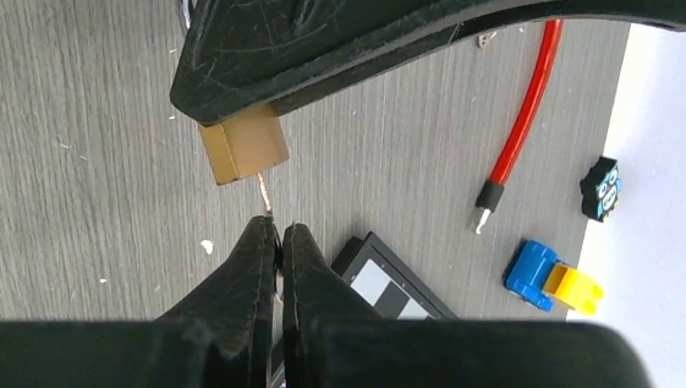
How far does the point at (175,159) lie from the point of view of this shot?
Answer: Around 281 mm.
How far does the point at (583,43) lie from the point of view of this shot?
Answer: Around 539 mm.
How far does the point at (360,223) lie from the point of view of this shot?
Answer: Around 397 mm.
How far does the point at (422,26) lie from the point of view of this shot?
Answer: Around 98 mm.
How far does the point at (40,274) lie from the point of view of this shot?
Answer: Around 251 mm.
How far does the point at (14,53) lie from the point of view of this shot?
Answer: Around 213 mm.
